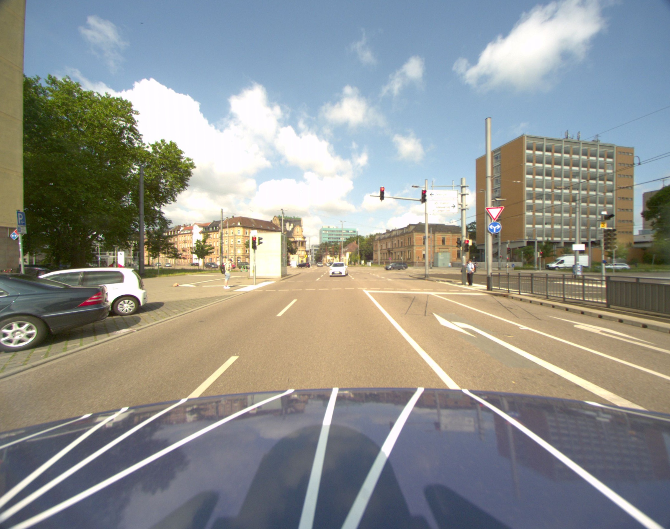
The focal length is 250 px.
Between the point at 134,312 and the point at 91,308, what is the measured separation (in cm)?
249

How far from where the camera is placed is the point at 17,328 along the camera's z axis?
4433 millimetres

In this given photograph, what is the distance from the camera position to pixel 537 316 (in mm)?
7888

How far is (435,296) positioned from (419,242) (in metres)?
68.7

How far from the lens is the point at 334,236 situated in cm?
4026

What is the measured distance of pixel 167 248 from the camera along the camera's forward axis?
26721 millimetres

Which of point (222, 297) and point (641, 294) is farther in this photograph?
point (222, 297)

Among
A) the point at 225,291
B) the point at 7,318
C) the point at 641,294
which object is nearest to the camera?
the point at 7,318

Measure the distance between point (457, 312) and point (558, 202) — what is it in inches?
3582

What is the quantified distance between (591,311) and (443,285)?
897 centimetres

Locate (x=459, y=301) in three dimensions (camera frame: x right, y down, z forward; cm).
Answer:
(514, 154, 1040)

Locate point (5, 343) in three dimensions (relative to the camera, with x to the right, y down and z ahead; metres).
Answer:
(-5.66, 1.36, 4.37)

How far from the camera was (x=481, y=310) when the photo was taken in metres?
8.63

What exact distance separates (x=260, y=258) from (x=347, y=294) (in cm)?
1295

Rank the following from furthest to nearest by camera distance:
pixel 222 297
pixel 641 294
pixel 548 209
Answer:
pixel 548 209
pixel 222 297
pixel 641 294

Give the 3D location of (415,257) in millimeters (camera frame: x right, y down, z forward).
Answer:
(24647, -1990, 76933)

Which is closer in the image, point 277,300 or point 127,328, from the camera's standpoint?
point 127,328

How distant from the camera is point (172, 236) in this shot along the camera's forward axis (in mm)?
26927

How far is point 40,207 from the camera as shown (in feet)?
71.1

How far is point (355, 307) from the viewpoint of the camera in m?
8.85

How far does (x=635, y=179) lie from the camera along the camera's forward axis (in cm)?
7884

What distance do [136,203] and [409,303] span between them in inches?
1232

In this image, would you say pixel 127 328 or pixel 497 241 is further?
pixel 497 241
